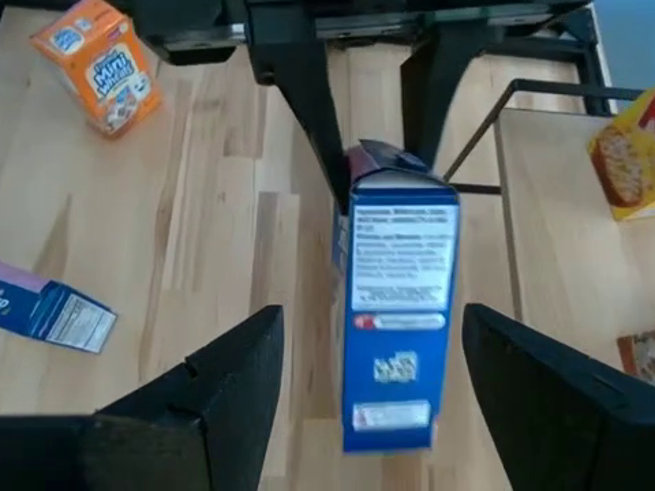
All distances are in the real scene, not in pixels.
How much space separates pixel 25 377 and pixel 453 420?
40.0 centimetres

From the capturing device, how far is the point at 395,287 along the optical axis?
16.4cm

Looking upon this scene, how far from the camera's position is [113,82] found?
0.432m

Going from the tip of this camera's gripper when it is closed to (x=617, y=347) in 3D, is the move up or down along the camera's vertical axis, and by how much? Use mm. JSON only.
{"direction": "down", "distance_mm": 54}

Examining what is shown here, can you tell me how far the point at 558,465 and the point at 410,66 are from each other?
7.32 inches

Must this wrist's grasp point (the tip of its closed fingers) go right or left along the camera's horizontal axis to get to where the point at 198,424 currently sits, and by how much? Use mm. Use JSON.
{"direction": "left", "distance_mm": 30}

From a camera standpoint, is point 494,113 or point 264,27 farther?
point 494,113

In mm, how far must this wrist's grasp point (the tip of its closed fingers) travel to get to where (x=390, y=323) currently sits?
62

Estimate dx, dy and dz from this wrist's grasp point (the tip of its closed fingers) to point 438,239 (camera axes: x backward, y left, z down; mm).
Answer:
(-50, -27, -21)

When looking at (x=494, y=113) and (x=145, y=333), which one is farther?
(x=145, y=333)

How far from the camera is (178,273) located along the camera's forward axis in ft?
1.470

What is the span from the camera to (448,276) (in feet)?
0.536

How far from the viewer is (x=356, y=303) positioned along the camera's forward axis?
16.6 centimetres

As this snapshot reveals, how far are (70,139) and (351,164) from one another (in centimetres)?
42.0

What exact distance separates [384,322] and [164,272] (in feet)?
1.096

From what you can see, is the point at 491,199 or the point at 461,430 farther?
the point at 491,199

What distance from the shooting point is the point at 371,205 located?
0.506ft

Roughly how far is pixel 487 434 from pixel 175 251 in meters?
0.358

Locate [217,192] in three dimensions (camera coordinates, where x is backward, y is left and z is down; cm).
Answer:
(-48.0, 11.8, -5.7)

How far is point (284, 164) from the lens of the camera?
499mm

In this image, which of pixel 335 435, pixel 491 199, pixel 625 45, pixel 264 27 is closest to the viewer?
pixel 264 27

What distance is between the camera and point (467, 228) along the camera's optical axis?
1.618 ft

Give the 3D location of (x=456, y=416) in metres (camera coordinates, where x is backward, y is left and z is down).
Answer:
(-0.426, -0.126, 0.167)

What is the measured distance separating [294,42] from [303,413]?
0.341 m

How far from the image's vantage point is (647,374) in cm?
28.2

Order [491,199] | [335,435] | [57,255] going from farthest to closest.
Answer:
[491,199], [57,255], [335,435]

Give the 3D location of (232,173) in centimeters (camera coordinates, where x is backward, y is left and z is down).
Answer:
(-48.9, 10.4, -7.9)
